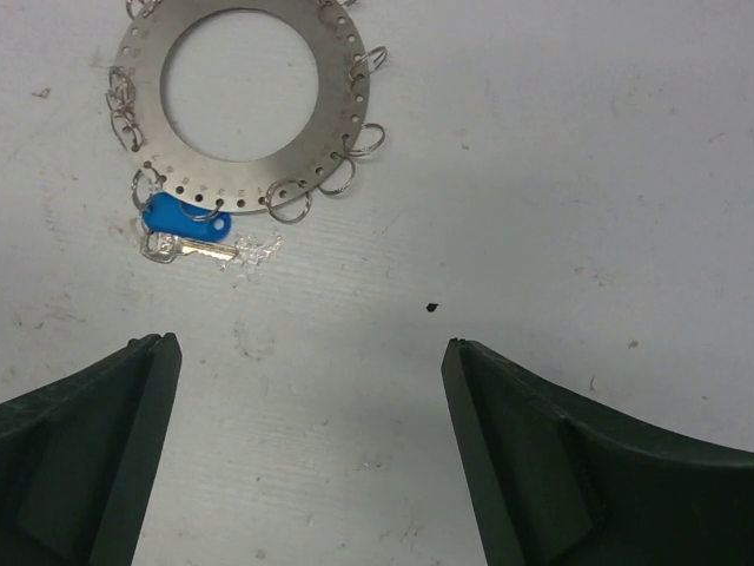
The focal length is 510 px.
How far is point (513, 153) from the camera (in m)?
0.27
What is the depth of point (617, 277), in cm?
26.1
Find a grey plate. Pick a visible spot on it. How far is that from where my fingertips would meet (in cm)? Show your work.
Where the fingertips would meet: pixel (309, 345), depth ~ 14.9 cm
Grey plate: pixel (207, 182), depth ~ 27.4 cm
Ahead = object depth - fingertip depth = 27.4 - 14.9 = 12.5 cm
Right of the fingertips ~ -5.7 cm
Down from the fingertips ~ -7.2 cm
Total distance = sqrt(ahead**2 + right**2 + down**2) = sqrt(12.5**2 + (-5.7)**2 + (-7.2)**2) = 15.5 cm
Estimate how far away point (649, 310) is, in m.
0.26
